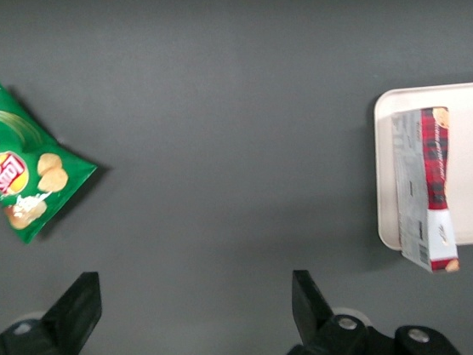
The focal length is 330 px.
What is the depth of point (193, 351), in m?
0.57
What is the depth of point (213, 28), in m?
0.52
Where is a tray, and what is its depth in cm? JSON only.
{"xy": [465, 100], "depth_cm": 53.1}
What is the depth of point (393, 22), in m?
0.52
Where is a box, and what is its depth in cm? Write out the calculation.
Pixel: (420, 129)
Endpoints: (419, 109), (430, 270)
Size in pixels = √((430 - 419)² + (270 - 109)²) = 161 px
Actual size ≈ 22.8 cm
Depth = focal length · actual size / size in pixels = 330 · 22.8 / 161 = 46.7 cm
